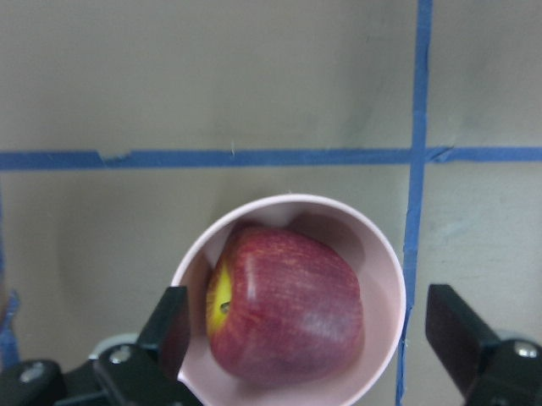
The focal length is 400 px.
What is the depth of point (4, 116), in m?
0.195
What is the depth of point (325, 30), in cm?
22.3
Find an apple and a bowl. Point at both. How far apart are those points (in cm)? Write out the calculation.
Apple: at (284, 315), depth ≈ 17.2 cm
Bowl: at (324, 219), depth ≈ 20.7 cm
Difference across the image ≈ 4.5 cm
Depth difference = 20.7 − 17.2 = 3.5 cm
Distance = √(difference across the image² + depth difference²) = √(4.5² + 3.5²) = 5.7 cm
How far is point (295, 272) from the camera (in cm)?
17.9
